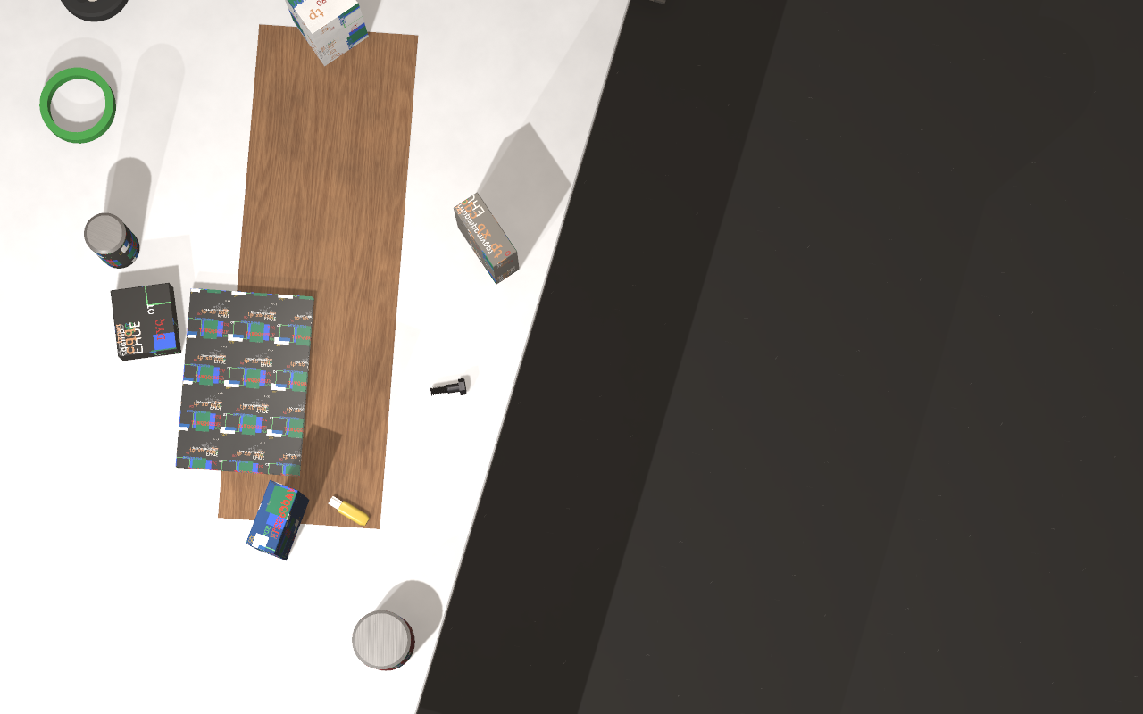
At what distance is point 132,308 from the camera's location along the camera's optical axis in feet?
13.074

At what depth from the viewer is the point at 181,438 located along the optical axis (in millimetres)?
3995

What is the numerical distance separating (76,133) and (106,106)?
0.053 meters

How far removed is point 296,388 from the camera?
13.131ft

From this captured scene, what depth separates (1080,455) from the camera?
494.4cm

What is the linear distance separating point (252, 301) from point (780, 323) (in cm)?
121.3

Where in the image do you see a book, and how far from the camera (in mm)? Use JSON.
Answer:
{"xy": [245, 382], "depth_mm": 4003}

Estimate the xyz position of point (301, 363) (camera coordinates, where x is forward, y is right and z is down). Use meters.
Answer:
(4.006, -0.349, 0.009)

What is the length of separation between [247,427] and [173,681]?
0.340 metres

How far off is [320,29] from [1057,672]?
174.6 cm

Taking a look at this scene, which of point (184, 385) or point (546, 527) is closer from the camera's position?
point (184, 385)

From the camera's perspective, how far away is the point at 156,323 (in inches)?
156.79

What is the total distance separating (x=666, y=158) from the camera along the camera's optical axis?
16.409 feet

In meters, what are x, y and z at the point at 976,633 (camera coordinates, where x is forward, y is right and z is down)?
(4.911, 0.642, 0.438)

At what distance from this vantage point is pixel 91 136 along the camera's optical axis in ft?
13.237

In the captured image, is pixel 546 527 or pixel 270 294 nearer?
pixel 270 294

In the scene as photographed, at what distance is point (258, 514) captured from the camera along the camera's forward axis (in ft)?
12.579

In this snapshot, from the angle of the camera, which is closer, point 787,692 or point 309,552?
point 309,552
